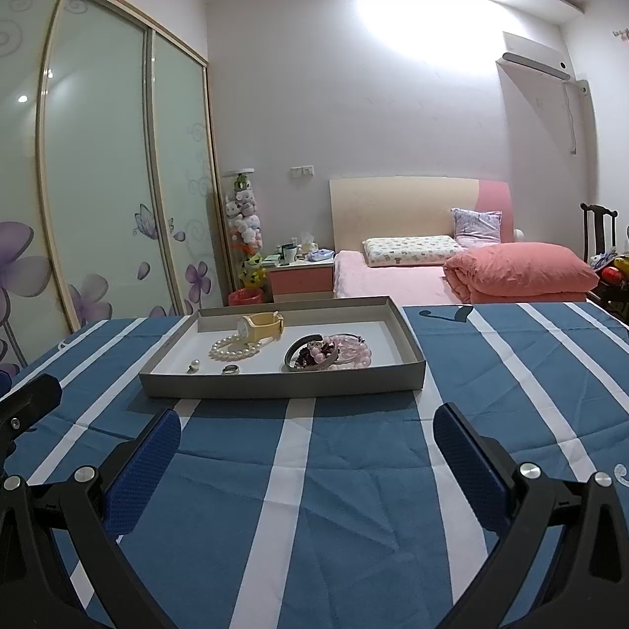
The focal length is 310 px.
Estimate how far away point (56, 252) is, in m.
0.76
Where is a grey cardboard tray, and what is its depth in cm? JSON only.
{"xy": [377, 317], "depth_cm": 47.2}
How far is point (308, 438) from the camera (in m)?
0.26
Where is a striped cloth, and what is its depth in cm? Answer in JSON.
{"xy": [290, 520], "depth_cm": 18.2}
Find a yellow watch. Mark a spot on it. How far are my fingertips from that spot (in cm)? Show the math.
Where the fingertips would meet: at (310, 404), depth ≈ 12.9 cm
Yellow watch: at (265, 326), depth ≈ 43.0 cm
Forward = object depth - fingertip depth = 43.0 - 12.9 = 30.1 cm
Right of the fingertips ≈ -6.1 cm
Down from the fingertips ≈ -2.8 cm
Distance = √(forward² + right² + down²) = √(30.1² + (-6.1)² + (-2.8)²) = 30.8 cm
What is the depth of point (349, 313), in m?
0.48
